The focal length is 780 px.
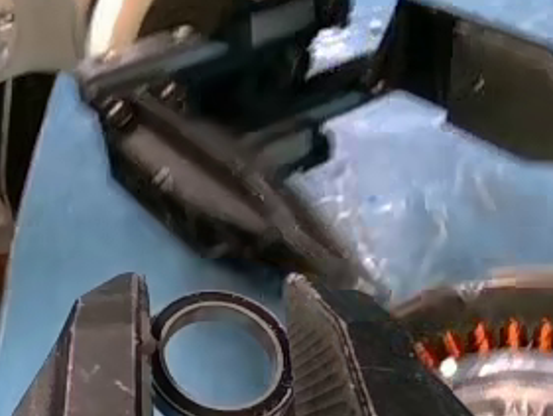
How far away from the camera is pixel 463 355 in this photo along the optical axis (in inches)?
6.39

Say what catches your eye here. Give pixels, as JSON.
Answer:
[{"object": "thin dark ring", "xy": [221, 363]}]

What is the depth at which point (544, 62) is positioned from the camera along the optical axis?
172mm

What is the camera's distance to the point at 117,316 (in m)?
0.08

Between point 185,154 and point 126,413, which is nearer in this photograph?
point 126,413

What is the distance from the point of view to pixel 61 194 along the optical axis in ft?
1.05

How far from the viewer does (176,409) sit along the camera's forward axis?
97mm

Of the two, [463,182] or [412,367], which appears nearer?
[412,367]

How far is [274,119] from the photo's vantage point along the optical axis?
20.6cm

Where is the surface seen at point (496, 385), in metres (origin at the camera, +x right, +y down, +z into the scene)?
(0.041, 0.034, 0.155)

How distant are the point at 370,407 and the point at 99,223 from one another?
0.23 metres

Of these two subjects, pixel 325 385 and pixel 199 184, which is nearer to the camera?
pixel 325 385

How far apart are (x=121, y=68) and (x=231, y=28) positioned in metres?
0.03

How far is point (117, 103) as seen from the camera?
6.58 inches

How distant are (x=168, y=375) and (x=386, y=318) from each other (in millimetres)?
30

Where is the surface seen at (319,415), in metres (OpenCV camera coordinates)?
(0.004, 0.022, 0.085)

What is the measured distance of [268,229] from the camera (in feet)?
0.47

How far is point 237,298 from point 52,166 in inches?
10.03
